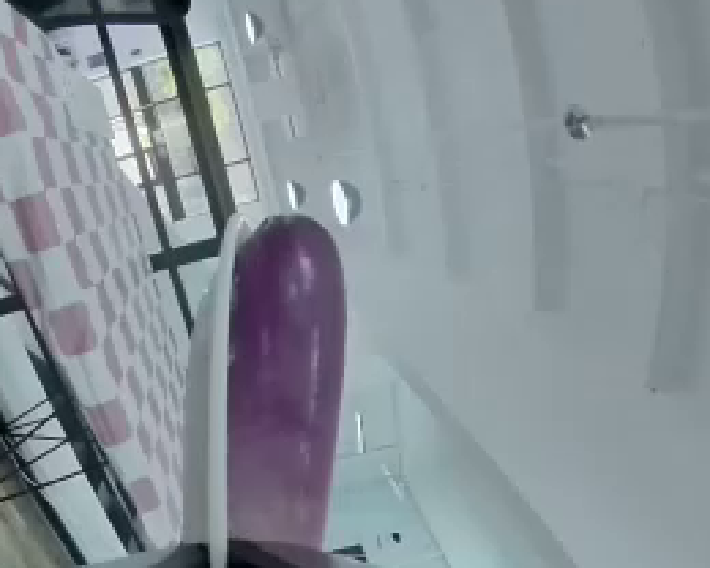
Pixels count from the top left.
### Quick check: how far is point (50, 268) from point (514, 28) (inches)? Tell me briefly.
Measured in 3D, the distance from point (50, 268) to point (514, 28) is 166.8 in.

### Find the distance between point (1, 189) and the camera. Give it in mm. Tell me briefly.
The z-distance from the camera to point (1, 189) is 468 mm.

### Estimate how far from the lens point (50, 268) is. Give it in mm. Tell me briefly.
The estimated depth of point (50, 268) from the camera is 523 mm.

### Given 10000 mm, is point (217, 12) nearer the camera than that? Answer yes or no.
Yes.

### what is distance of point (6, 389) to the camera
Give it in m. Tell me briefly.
Measured from the camera, point (6, 389) is 1.072 m away.

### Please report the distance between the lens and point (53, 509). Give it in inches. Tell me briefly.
The distance from the camera to point (53, 509) is 47.5 in.

